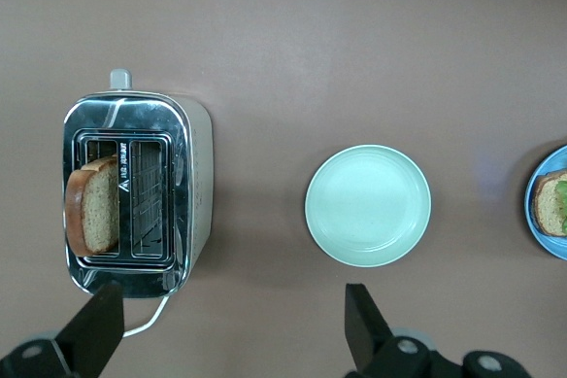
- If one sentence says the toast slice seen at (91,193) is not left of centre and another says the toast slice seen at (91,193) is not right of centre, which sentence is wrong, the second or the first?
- the first
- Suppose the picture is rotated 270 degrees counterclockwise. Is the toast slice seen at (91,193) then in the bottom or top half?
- top
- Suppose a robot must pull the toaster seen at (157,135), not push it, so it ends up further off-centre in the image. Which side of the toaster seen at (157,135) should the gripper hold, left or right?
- left
